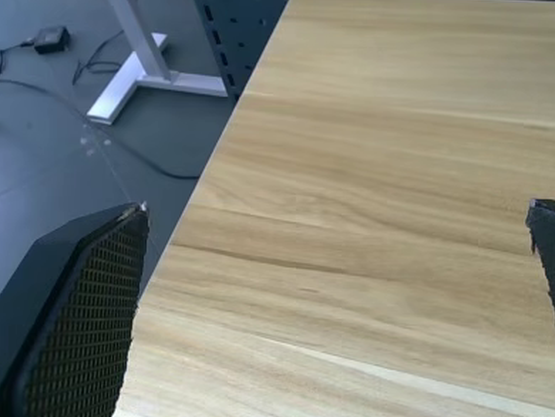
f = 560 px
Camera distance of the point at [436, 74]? Depth: 31.2 centimeters.
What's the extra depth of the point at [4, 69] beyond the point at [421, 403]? Roughly 130.3 centimeters.
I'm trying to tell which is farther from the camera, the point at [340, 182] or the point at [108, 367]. Looks like the point at [340, 182].
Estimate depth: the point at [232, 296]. I'd estimate 25.7 centimeters.
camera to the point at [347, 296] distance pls Maybe 24.6 centimeters.
